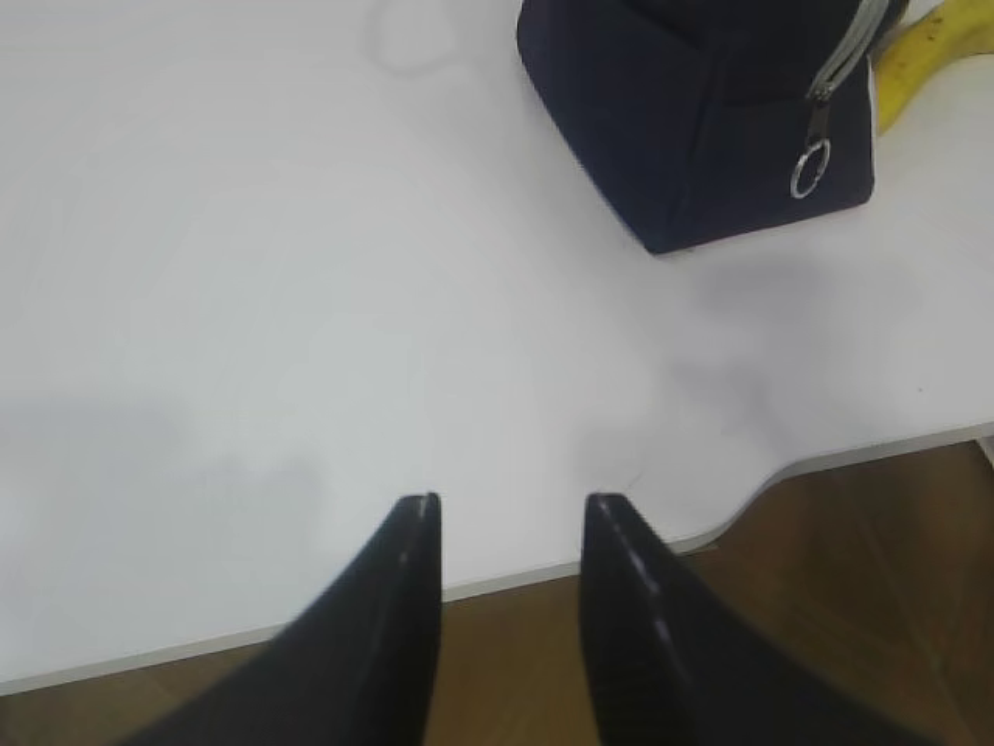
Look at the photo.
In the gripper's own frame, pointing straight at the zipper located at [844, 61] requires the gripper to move up.
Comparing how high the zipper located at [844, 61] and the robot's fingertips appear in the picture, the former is higher.
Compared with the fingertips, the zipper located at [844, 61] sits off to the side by 15.7 cm to the right.
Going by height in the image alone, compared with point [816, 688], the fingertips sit higher.
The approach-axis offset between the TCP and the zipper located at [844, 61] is 28.6 cm.
